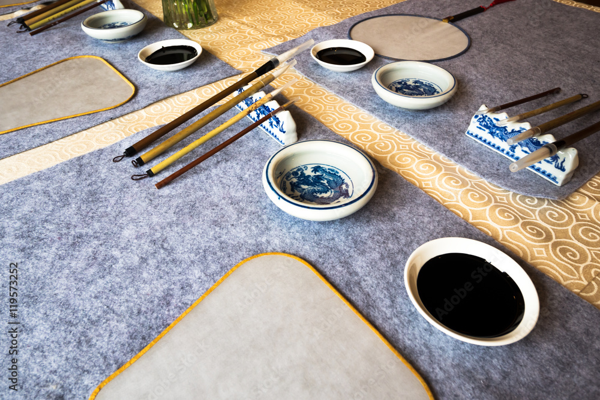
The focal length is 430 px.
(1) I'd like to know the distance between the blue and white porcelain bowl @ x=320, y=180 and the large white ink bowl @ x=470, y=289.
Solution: approx 15.7 centimeters
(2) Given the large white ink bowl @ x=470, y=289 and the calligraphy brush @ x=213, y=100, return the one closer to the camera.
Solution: The large white ink bowl is closer.
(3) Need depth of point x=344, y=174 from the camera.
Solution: About 39.4 centimeters from the camera.
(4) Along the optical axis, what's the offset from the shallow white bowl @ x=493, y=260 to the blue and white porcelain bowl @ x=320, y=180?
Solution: About 6.6 centimeters.
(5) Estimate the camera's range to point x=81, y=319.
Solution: Close to 31.2 centimeters.
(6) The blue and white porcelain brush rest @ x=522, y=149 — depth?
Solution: Estimated at 41.8 centimeters.
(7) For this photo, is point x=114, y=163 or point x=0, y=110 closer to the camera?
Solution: It looks like point x=114, y=163 is nearer.
